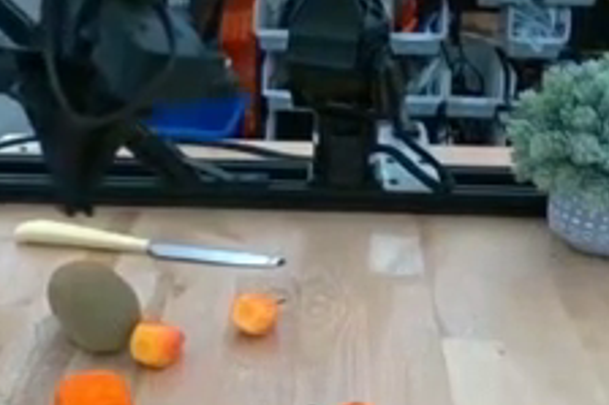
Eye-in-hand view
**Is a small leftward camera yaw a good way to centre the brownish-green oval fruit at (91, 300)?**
yes

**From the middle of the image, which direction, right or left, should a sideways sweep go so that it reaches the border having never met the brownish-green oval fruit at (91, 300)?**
right

